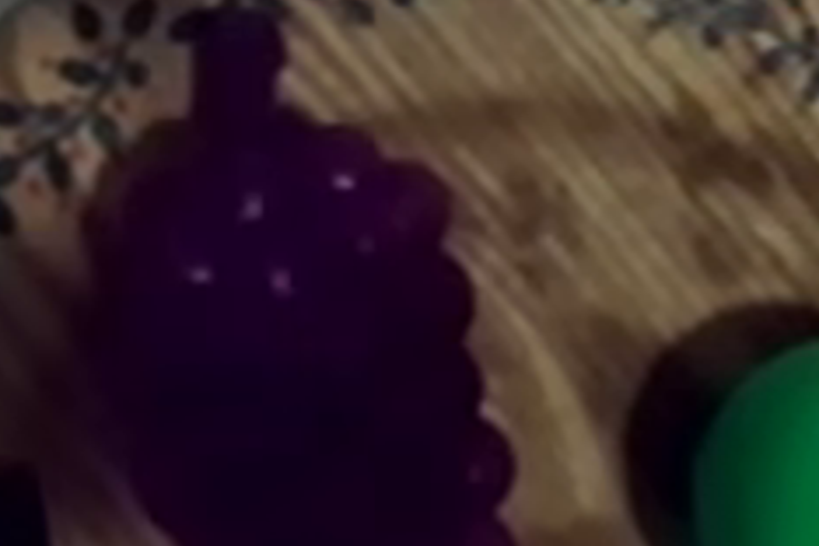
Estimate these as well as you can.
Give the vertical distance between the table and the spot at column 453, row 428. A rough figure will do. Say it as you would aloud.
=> Two inches.
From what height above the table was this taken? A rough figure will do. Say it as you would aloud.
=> Eleven inches.
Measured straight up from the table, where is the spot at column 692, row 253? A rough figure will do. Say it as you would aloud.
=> Zero inches.
